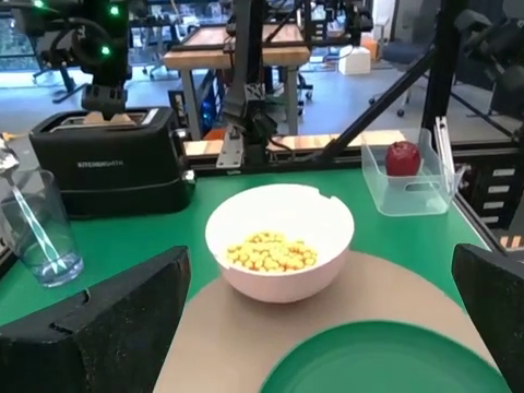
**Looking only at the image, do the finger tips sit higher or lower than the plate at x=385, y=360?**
Higher

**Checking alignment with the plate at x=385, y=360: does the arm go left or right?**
right

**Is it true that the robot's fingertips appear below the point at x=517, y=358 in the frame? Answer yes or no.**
No

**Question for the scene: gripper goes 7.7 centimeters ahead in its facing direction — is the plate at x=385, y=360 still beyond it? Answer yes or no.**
Yes

